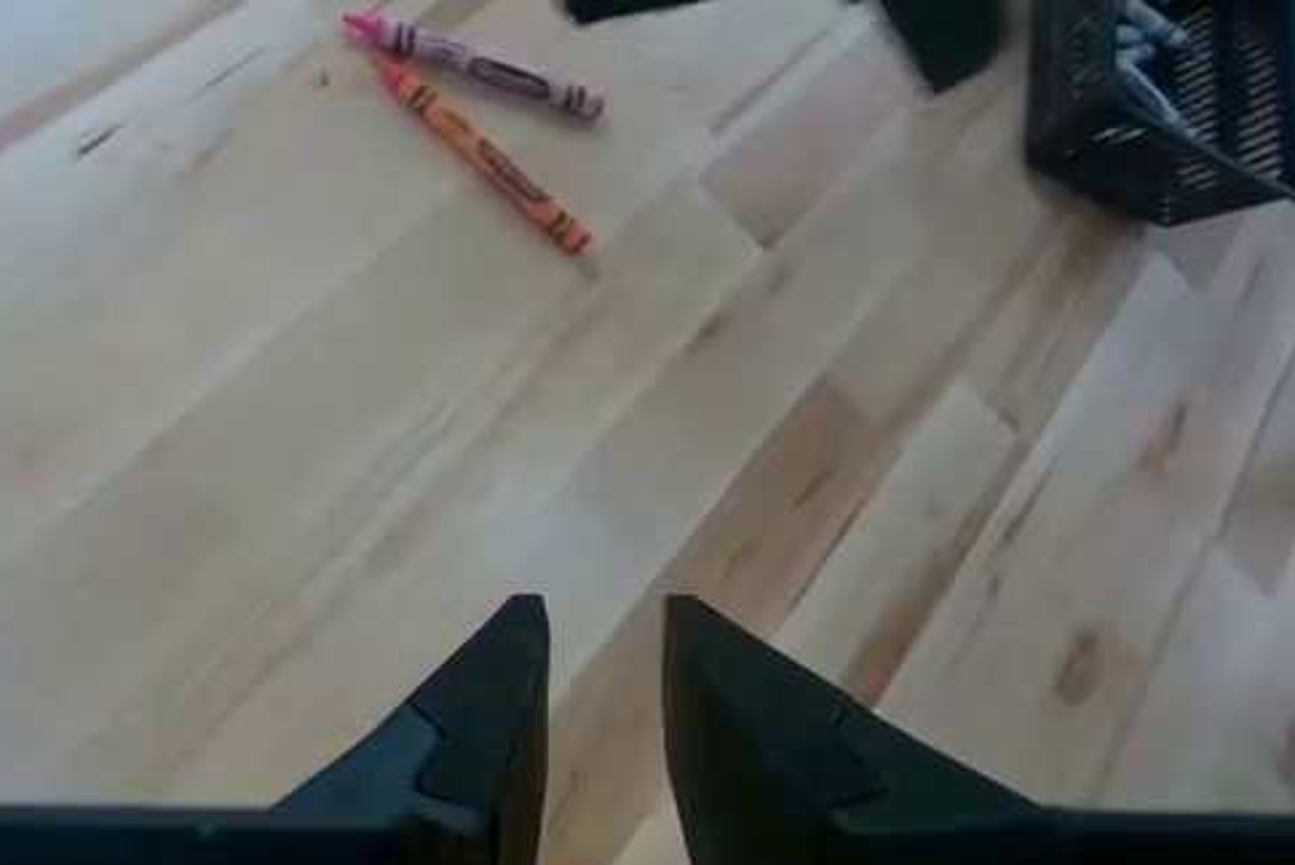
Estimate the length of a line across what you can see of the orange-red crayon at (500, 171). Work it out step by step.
Actual size: about 9.4 cm
Endpoints: (372, 55), (585, 247)
Size in pixels = sqrt((585 - 372)^2 + (247 - 55)^2) = 287 px
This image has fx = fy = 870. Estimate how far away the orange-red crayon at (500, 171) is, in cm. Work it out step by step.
Distance from the camera = focal length * actual size / size in pixels = 870 * 9.4 / 287 = 28.5 cm
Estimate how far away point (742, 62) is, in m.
0.340
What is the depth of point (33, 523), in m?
0.224
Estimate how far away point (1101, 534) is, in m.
0.349
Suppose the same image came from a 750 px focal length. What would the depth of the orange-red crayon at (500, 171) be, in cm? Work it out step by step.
Distance from the camera = focal length * actual size / size in pixels = 750 * 9.4 / 287 = 24.6 cm
